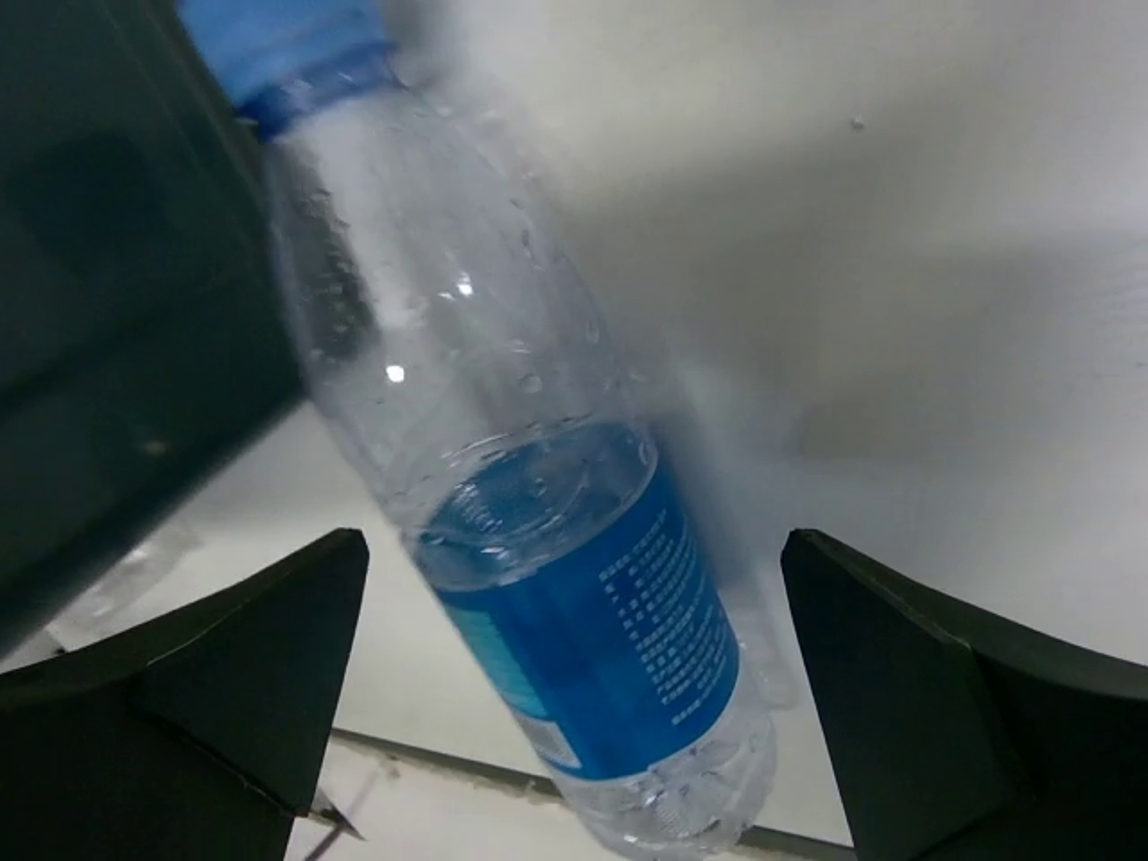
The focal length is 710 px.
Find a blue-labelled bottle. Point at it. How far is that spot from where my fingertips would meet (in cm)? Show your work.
Where the fingertips would meet: pixel (573, 542), depth ≈ 14.9 cm
Blue-labelled bottle: pixel (463, 372), depth ≈ 13.8 cm
Forward = object depth - fingertip depth = 13.8 - 14.9 = -1.1 cm
Right of the fingertips ≈ -2.1 cm
Down from the fingertips ≈ -3.5 cm
Total distance = √(forward² + right² + down²) = √((-1.1)² + (-2.1)² + (-3.5)²) = 4.2 cm
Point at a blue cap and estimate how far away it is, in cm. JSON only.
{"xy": [257, 45], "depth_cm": 11.6}
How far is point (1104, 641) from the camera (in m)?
0.156
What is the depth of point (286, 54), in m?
0.116
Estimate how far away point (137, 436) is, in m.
0.144
